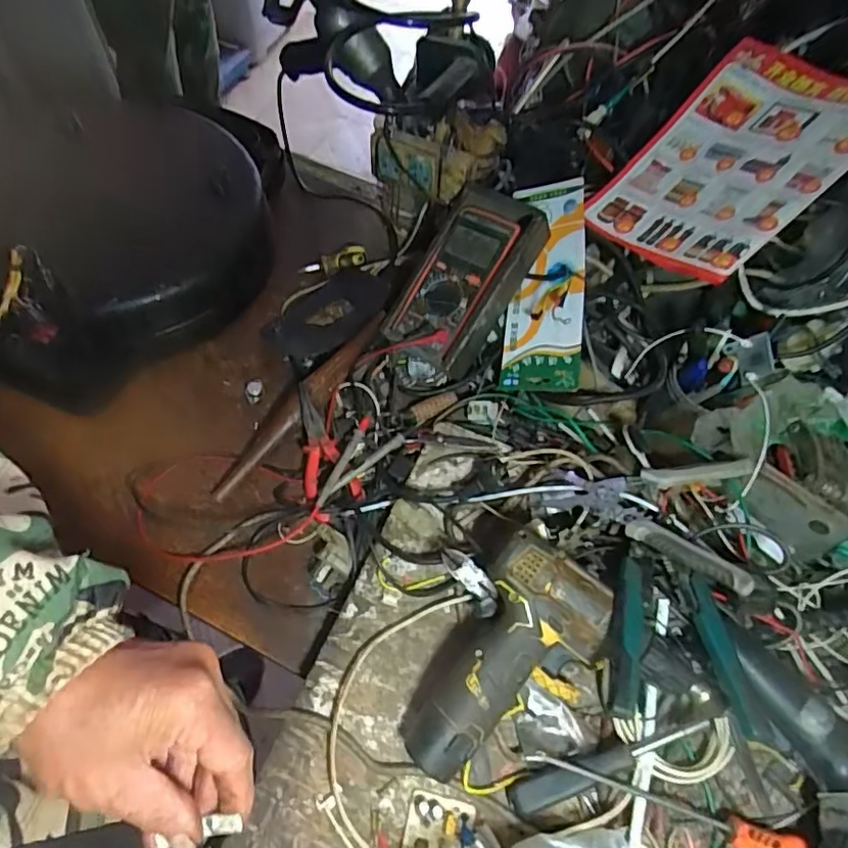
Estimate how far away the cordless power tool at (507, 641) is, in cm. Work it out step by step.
Edges: (574, 562), (425, 774)
Actual size across the line of sight ≈ 20.8 cm
Apparent size = √((574 − 425)² + (774 − 562)²) = 259 px
Focal length ≈ 580 px
Distance = focal length × actual size / apparent size = 580 × 20.8 / 259 = 46.6 cm
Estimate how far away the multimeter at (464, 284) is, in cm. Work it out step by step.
Edges: (529, 205), (424, 379)
Actual size across the line of sight ≈ 22.9 cm
Apparent size = √((529 − 424)² + (379 − 205)²) = 203 px
Distance = focal length × actual size / apparent size = 580 × 22.9 / 203 = 65.4 cm
